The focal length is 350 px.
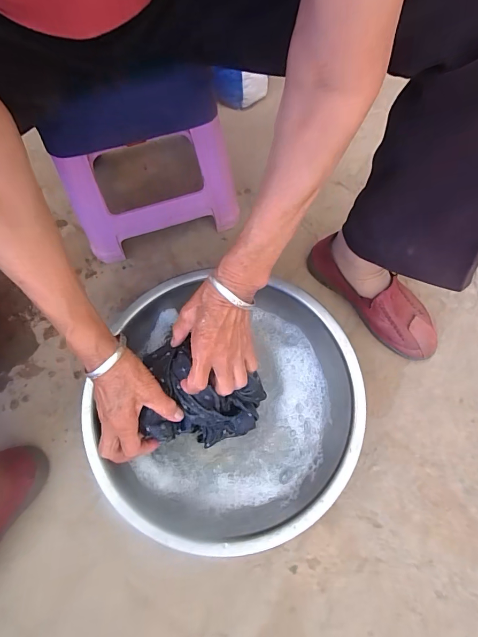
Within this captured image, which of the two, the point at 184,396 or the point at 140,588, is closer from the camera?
the point at 184,396

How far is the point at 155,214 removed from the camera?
56.5 cm

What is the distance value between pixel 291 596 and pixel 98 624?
248 millimetres

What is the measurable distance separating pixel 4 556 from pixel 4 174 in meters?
0.491

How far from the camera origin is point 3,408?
1.810 feet

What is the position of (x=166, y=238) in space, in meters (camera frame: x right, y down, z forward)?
(-0.136, -0.149, 0.662)

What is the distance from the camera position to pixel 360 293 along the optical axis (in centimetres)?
53.8

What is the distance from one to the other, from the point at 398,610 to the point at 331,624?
0.087 metres

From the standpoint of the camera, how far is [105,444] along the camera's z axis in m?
0.406

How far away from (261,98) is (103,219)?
0.482 metres

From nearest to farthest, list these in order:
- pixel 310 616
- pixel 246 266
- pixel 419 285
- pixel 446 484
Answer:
pixel 246 266 < pixel 310 616 < pixel 446 484 < pixel 419 285

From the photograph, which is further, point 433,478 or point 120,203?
point 120,203

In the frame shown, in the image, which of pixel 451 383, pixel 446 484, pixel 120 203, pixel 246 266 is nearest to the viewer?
pixel 246 266

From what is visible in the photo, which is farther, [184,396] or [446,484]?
[446,484]

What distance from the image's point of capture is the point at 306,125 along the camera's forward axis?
0.289 metres

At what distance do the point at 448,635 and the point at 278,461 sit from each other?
284mm

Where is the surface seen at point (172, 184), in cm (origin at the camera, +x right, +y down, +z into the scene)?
(-13.9, -28.0, 74.1)

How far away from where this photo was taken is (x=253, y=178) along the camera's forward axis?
80.0 cm

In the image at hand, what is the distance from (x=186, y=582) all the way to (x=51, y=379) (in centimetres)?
35.7

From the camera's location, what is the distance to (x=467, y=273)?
41.8 cm

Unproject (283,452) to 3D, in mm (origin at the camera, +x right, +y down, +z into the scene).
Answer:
(61, 187, 493)

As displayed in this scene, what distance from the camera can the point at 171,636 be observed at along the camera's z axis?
0.446 meters

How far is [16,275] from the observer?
1.036ft
